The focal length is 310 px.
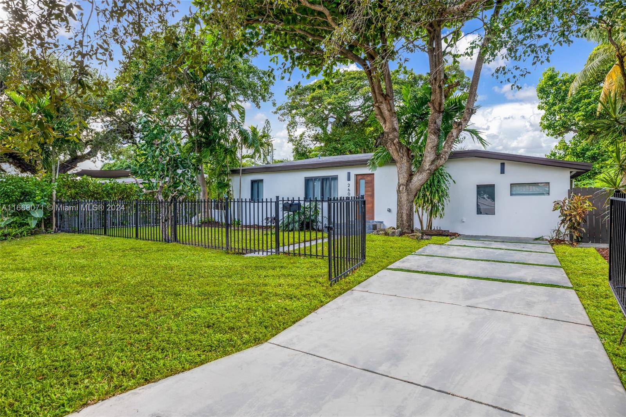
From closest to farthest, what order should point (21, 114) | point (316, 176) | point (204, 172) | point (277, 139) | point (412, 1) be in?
point (21, 114)
point (412, 1)
point (316, 176)
point (204, 172)
point (277, 139)

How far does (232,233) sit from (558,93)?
2263 centimetres

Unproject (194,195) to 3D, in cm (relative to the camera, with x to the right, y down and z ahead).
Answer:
(-395, -42, 1025)

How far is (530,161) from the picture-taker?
8758mm

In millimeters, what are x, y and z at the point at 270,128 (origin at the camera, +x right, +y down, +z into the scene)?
(-2227, -4159, 16031)

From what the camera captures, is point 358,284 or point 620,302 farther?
point 358,284

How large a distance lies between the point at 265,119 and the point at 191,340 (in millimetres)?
14613

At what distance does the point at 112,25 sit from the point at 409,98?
9085mm

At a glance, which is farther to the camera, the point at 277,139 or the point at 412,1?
the point at 277,139

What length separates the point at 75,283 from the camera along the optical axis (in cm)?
451

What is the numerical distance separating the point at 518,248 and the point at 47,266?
391 inches

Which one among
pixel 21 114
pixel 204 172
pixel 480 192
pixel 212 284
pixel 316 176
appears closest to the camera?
pixel 21 114

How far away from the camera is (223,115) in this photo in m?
12.3

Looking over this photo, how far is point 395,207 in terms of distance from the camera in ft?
36.1

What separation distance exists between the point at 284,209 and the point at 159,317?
12.2ft

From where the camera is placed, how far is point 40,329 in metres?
2.98

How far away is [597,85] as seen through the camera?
17578mm

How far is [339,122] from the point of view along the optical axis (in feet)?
73.0

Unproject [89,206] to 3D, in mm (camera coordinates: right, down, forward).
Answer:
(-7199, -69, 9930)

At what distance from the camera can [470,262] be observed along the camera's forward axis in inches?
237

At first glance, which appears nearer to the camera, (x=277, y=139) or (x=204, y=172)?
(x=204, y=172)

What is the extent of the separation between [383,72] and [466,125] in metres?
3.00

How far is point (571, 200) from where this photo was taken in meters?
8.14
